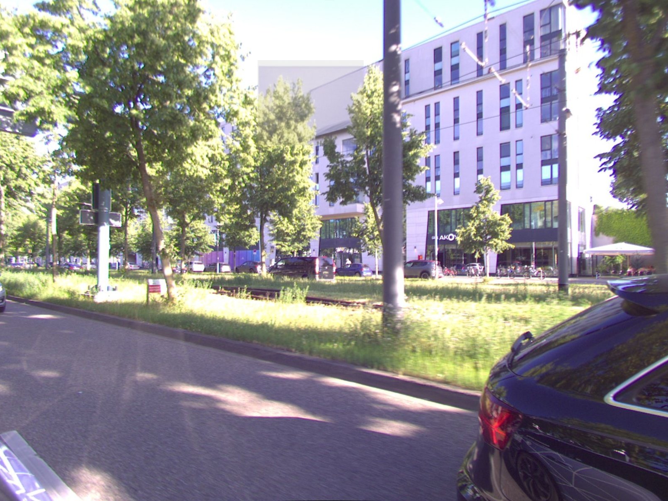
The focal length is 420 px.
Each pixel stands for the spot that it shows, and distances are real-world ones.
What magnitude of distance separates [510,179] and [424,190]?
85.4 ft

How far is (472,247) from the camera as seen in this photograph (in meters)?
28.2

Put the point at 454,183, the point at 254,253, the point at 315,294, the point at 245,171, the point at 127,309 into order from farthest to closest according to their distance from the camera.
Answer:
the point at 254,253, the point at 454,183, the point at 245,171, the point at 315,294, the point at 127,309

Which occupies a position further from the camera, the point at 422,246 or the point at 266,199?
the point at 422,246

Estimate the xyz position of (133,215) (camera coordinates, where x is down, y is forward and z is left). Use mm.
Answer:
(-3142, 38240, 18410)

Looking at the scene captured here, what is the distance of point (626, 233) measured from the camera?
43815 millimetres

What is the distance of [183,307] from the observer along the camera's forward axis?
10232 mm

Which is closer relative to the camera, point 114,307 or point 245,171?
point 114,307

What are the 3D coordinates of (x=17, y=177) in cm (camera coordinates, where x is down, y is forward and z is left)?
(-412, 2401, 1829)

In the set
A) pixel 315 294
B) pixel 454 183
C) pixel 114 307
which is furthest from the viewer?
pixel 454 183

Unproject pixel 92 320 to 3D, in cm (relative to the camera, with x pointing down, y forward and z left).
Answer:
(169, 1044, 606)

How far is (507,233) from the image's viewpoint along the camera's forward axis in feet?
88.9

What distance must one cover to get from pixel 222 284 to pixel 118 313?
14225mm

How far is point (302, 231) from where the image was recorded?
40.8 meters

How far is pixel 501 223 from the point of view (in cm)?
2685

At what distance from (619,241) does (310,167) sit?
37.2 metres

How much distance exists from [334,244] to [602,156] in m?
42.8

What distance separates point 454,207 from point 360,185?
89.2ft

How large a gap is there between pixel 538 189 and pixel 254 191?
27.2m

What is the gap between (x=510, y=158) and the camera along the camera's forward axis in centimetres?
4035

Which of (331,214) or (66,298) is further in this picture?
(331,214)

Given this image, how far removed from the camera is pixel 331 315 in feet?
33.5

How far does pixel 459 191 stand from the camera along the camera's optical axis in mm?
43690
